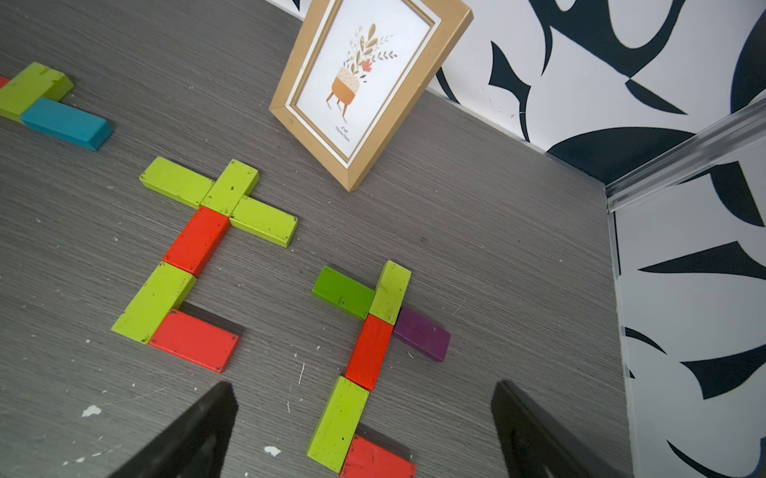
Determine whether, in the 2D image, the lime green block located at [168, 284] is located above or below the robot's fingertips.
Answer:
above
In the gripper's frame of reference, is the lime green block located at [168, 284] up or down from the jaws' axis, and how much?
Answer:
4.6 centimetres down
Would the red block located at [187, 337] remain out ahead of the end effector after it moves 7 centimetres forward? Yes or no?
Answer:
yes
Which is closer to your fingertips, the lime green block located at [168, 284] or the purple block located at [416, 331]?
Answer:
the purple block
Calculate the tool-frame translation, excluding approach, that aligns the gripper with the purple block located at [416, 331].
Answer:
4.6 centimetres right, then 11.0 centimetres down
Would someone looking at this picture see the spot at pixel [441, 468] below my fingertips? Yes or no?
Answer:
yes
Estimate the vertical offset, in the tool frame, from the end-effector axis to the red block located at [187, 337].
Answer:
7.7 centimetres down
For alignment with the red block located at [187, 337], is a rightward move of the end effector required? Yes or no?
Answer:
no
